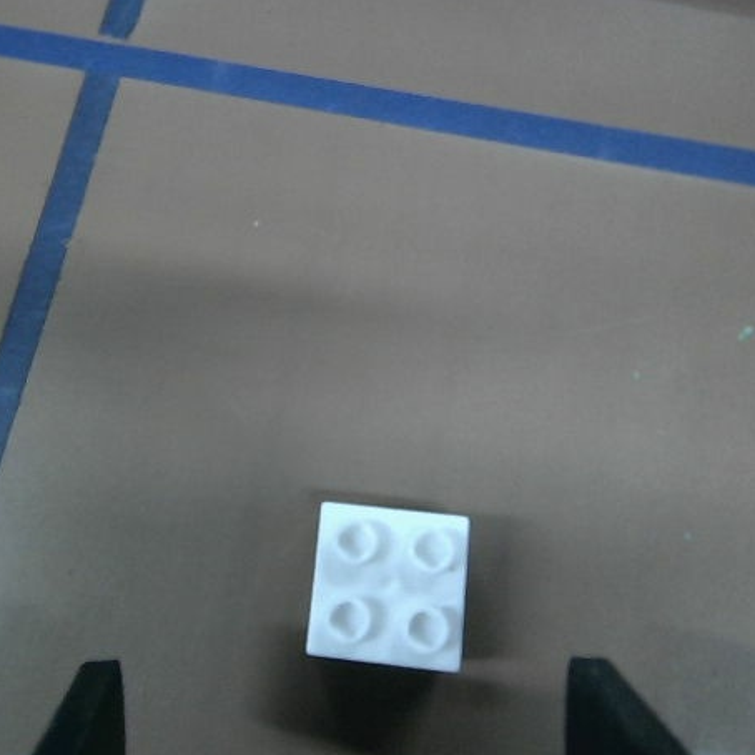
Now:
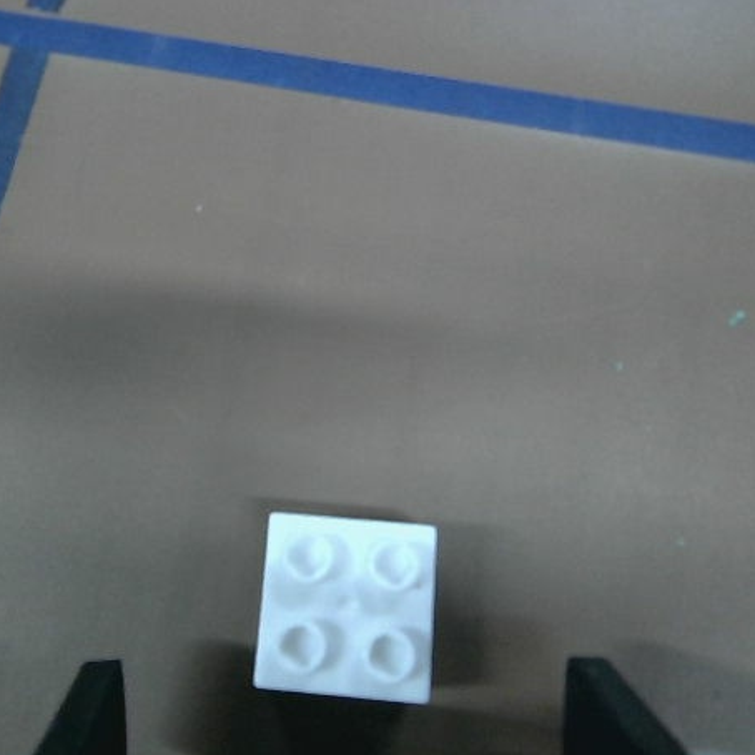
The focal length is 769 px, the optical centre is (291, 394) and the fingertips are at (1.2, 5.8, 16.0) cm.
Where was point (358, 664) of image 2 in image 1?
[398, 636]
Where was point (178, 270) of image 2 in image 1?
[238, 277]
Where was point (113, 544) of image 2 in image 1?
[179, 526]
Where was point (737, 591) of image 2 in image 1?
[737, 580]
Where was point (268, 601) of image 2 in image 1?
[319, 579]
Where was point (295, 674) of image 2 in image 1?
[343, 643]
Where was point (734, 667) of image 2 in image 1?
[732, 648]
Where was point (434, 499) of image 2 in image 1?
[467, 492]
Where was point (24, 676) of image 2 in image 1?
[99, 640]
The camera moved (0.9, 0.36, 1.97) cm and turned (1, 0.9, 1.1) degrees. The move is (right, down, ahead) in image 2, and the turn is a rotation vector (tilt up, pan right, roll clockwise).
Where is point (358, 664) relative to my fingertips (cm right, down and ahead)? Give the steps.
In image 1: (398, 636)
Lens distortion: small
Without the rotation = (398, 636) rotated by (-1, -0.9, -1.1) degrees = (391, 648)
Disparity in x = 391 - 358 = 33 px
Pixels from centre = 391 - 291 = 100 px
Depth = (focal length × move right - pixels from centre × move ahead) / disparity = (769 × 0.9 - 100 × 1.97) / 33 = (692.1 - 197) / 33 = 495.1 / 33 = 15.0 cm
Right of the camera = (x - centre x) × depth / focal length = (358 - 291) × 15.0 / 769 = 1.3 cm
Down from the camera = (y - centre y) × depth / focal length = (664 - 394) × 15.0 / 769 = 5.3 cm
Offset = (right, down, depth) - fingertips = (1.3, 5.3, 15.0) - (1.2, 5.8, 16.0) = (0.1, -0.5, -1.0) cm
Between the fingers? yes
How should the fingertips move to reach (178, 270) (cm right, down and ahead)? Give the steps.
In image 1: (238, 277)
Lens distortion: small
Without the rotation = (238, 277) rotated by (-1, -0.9, -1.1) degrees = (224, 292)
Disparity in x = 224 - 178 = 46 px
Pixels from centre = 224 - 291 = -67 px
Depth = (focal length × move right - pixels from centre × move ahead) / disparity = (769 × 0.9 - (-67) × 1.97) / 46 = (692.1 - (-131.99)) / 46 = 824.09 / 46 = 17.9 cm
Right of the camera = (x - centre x) × depth / focal length = (178 - 291) × 17.9 / 769 = -2.6 cm
Down from the camera = (y - centre y) × depth / focal length = (270 - 394) × 17.9 / 769 = -2.9 cm
Offset = (right, down, depth) - fingertips = (-2.6, -2.9, 17.9) - (1.2, 5.8, 16.0) = (-3.8, -8.7, 1.9) cm
Between the fingers? no
